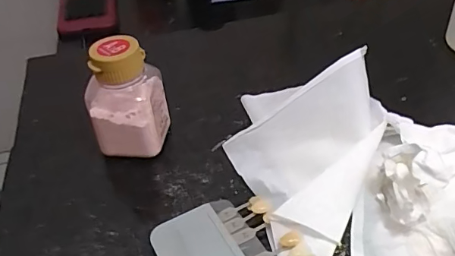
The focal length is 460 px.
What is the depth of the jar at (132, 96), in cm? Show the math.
Opposite edges: (112, 35), (137, 158)
Physical size ≈ 7.9 cm
Size in pixels = √((137 - 112)² + (158 - 35)²) = 126 px
Distance = focal length · physical size / size in pixels = 460 · 7.9 / 126 = 28.8 cm
